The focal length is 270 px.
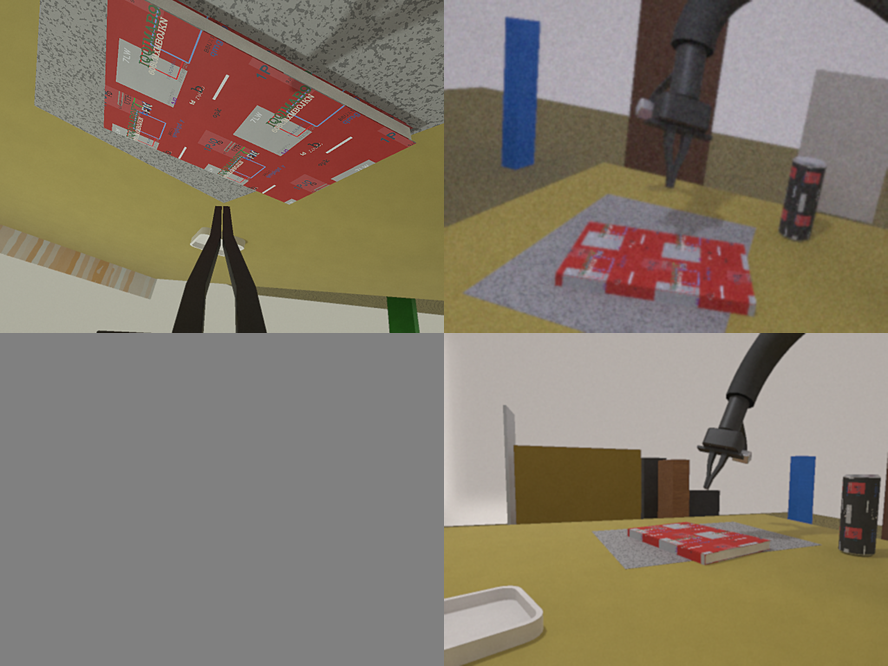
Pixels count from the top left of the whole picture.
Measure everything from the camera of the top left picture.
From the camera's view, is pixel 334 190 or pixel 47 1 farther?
pixel 334 190

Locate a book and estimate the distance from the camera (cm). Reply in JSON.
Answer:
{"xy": [235, 103], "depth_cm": 21.1}

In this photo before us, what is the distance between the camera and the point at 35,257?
4.113 feet

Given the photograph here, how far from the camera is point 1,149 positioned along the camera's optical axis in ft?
1.464

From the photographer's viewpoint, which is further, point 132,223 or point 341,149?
point 132,223

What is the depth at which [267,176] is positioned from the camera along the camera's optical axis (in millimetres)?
292

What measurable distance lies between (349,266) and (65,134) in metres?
0.551

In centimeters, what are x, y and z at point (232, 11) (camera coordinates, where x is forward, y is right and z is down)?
(16.8, 0.7, -9.6)

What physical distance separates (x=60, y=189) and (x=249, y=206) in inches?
15.89

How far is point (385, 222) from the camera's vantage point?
0.355 metres

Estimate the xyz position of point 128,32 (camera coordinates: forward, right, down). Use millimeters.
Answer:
(178, -63, -89)

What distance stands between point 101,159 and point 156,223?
0.258 metres

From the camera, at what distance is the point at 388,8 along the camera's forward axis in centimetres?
14.9

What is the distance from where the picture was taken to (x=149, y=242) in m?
0.789

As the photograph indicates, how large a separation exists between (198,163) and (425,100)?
0.204 m

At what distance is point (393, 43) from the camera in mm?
164

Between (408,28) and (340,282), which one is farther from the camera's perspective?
(340,282)

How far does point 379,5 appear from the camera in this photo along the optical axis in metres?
0.149
